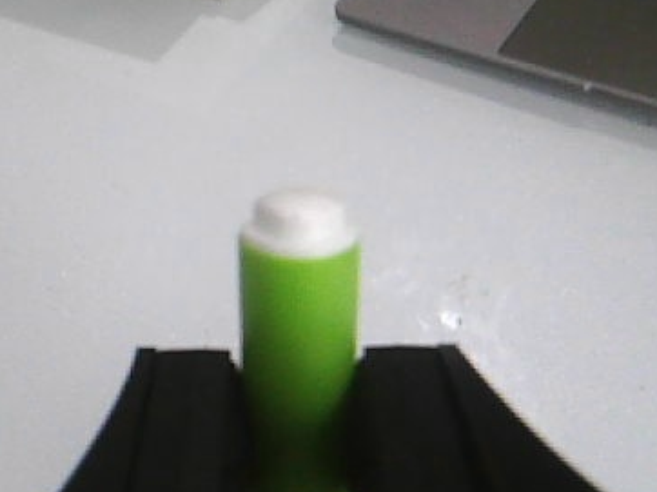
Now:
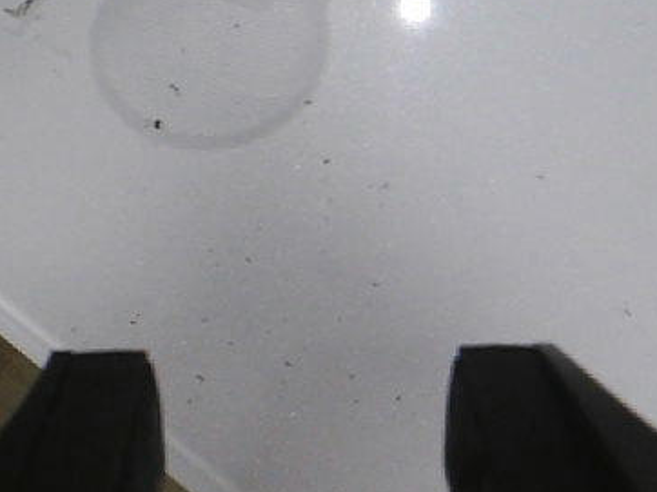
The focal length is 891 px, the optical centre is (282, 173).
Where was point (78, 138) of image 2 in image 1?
out of view
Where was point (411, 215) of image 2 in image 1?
out of view
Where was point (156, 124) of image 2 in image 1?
out of view
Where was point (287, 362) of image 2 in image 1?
out of view
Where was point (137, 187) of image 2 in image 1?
out of view
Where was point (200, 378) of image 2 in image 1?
out of view
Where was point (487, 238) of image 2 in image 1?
out of view
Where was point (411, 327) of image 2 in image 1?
out of view
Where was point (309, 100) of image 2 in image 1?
out of view
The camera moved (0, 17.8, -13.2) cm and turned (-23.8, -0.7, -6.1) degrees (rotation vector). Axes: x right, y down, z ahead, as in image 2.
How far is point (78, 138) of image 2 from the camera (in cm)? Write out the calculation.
Match in image 1: out of view, so can't triangulate
Depth: about 33.7 cm
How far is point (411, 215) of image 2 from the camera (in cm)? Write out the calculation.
Match in image 1: out of view, so can't triangulate
Depth: about 32.6 cm
